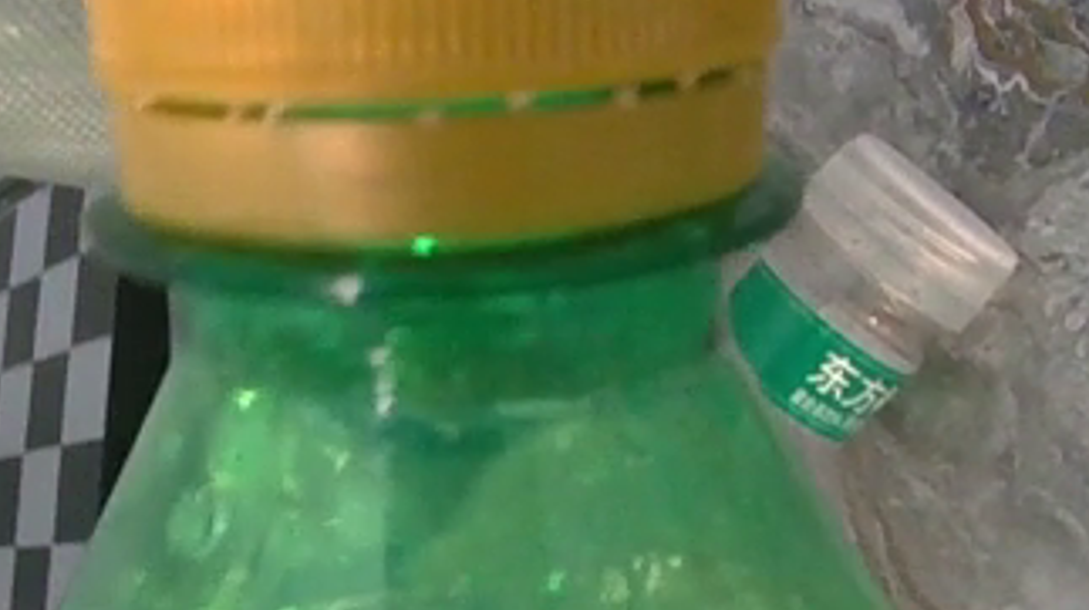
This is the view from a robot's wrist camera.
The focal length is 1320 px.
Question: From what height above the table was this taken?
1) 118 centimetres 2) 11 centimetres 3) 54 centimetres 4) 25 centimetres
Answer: 4) 25 centimetres

